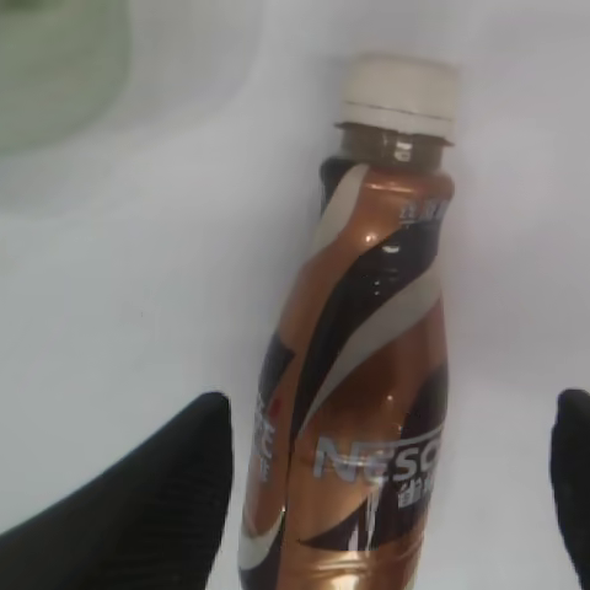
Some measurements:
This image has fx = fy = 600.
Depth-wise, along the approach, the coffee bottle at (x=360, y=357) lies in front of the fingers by 1.5 inches.
